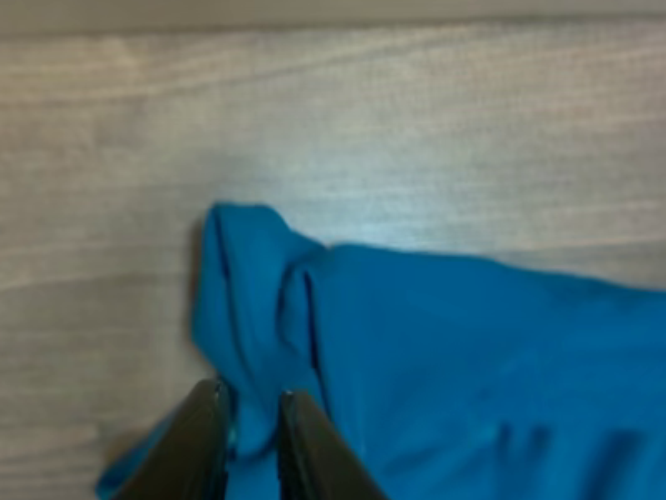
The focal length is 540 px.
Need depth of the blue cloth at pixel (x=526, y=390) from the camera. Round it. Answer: around 13 in
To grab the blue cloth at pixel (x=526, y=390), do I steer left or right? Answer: right
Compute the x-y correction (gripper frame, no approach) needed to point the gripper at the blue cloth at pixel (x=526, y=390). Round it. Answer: right by 6 in, down by 7 in
